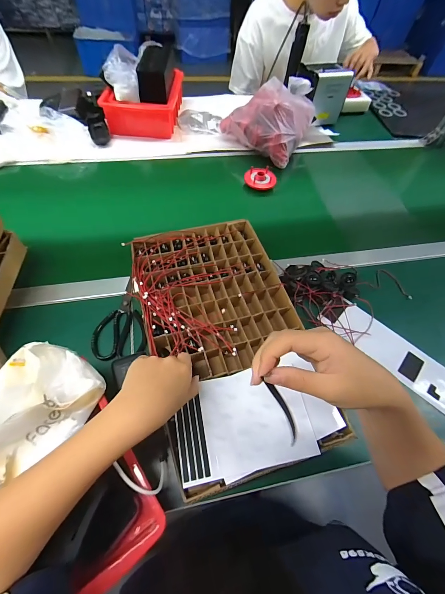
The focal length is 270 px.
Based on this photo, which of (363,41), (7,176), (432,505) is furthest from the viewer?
(363,41)

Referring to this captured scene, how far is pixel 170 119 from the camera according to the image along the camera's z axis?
0.788m

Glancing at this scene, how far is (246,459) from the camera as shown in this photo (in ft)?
1.169

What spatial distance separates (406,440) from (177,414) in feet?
0.873

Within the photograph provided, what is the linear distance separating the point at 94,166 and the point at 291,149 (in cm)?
58.5

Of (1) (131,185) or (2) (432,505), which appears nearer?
(2) (432,505)

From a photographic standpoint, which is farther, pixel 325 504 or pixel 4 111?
pixel 4 111

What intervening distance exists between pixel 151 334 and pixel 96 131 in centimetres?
72.7

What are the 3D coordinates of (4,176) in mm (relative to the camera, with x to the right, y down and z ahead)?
(-571, -316, 712)

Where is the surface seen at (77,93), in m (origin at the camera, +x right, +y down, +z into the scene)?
(-0.447, -0.628, 0.840)

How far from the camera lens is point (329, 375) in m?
0.220

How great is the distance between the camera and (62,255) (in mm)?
891

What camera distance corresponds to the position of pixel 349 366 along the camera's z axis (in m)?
0.216

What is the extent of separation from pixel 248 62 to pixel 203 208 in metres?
0.578

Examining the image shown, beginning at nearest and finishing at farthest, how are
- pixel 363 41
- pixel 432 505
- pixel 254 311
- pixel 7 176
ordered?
1. pixel 432 505
2. pixel 254 311
3. pixel 7 176
4. pixel 363 41

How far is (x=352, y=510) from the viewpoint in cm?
55.7

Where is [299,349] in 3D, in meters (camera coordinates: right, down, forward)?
(0.061, 0.042, 0.217)

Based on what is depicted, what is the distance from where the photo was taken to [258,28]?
0.935 meters

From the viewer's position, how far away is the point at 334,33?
101.6cm

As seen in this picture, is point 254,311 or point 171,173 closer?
point 254,311

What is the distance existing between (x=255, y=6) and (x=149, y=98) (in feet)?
1.736

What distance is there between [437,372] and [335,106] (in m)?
0.836

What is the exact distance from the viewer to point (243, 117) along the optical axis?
747 millimetres
